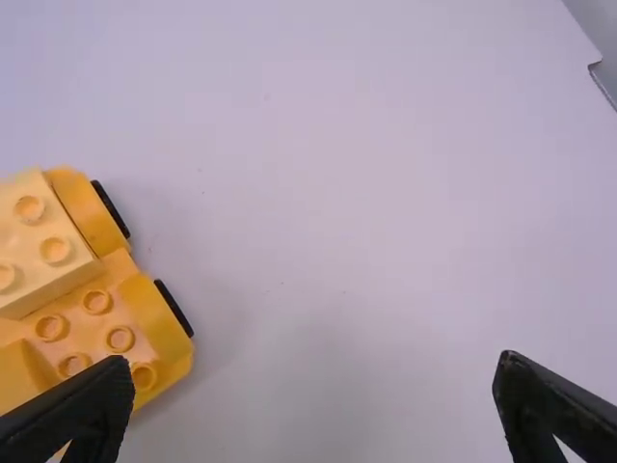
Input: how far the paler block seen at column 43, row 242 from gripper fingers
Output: ~9.3 cm.
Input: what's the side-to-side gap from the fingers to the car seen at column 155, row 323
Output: Left by 5.3 cm.
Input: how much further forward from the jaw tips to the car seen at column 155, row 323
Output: ~3.2 cm.
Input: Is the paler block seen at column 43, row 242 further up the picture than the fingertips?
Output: Yes.
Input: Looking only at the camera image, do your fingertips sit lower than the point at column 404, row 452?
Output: No.
